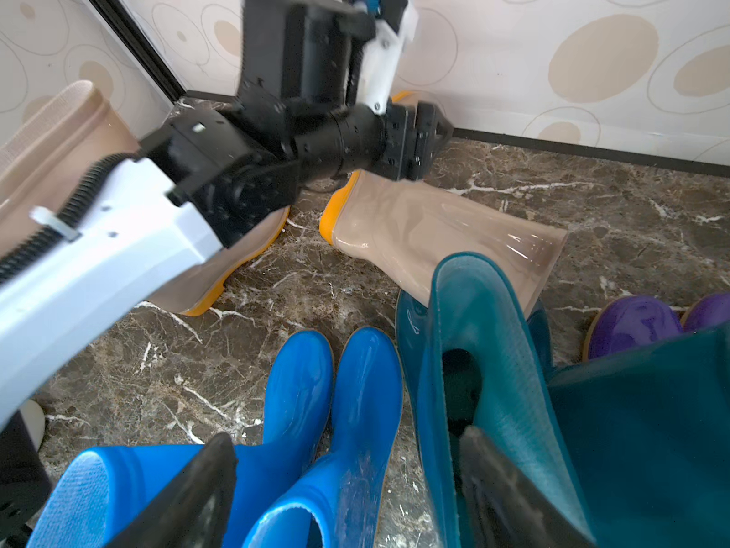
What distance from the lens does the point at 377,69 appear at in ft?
0.850

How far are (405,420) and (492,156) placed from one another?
1.245 ft

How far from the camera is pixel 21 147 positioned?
0.732 feet

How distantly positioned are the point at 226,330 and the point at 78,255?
0.323m

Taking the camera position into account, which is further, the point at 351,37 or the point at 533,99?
the point at 533,99

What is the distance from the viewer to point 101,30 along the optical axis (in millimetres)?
526

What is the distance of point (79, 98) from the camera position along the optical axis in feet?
0.783

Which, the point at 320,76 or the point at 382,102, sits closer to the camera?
the point at 320,76

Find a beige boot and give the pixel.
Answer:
(432,232)

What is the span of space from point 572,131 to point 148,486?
61.4 cm

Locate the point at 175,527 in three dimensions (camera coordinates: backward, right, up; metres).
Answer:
(-0.063, -0.041, -0.050)

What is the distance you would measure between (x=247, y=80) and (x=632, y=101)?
0.496 metres

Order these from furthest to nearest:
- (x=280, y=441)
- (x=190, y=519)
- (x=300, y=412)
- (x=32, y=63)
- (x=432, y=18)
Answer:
(x=32, y=63) → (x=432, y=18) → (x=300, y=412) → (x=280, y=441) → (x=190, y=519)

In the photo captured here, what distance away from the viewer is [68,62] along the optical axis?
49.0 centimetres

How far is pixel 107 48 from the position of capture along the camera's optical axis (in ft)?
1.769

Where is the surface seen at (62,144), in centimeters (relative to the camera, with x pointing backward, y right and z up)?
(-23.7, -25.0, 10.0)

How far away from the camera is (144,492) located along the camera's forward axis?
0.141 metres

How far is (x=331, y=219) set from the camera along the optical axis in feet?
1.383
